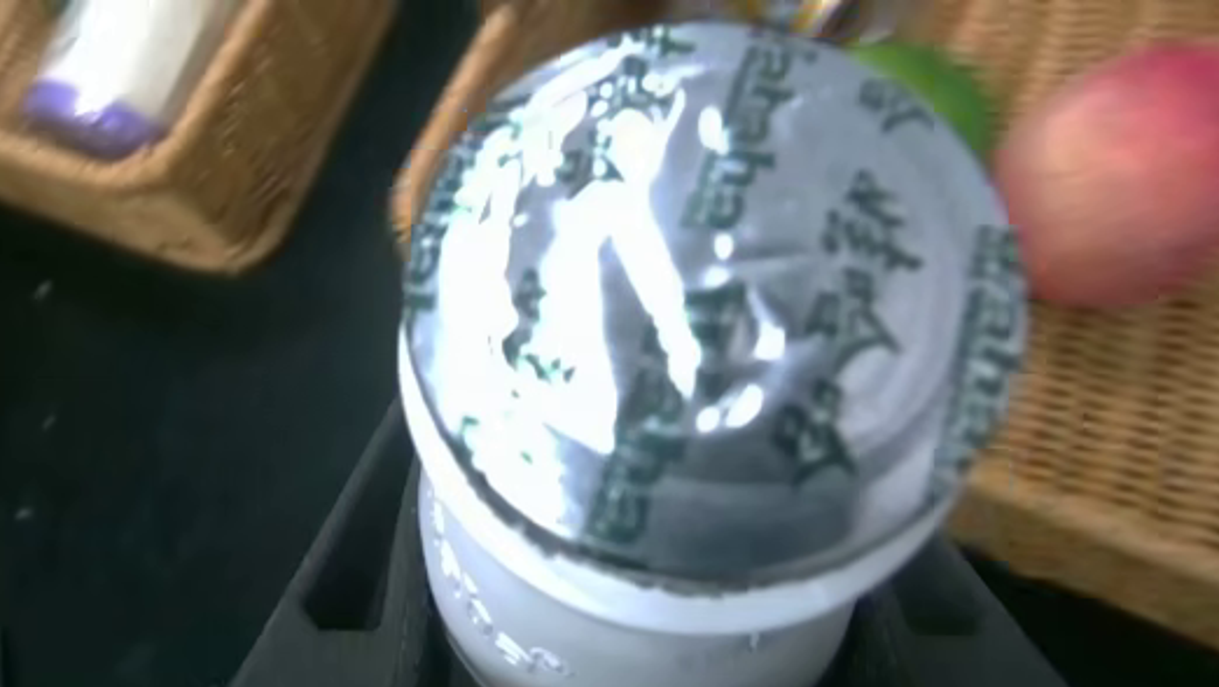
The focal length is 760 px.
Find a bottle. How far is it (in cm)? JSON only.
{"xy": [713, 330], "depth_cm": 5.8}
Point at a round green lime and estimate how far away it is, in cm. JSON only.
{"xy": [916, 66], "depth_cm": 21.6}
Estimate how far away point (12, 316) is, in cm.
30.4
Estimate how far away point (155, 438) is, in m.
0.285
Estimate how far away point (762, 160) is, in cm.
6.2
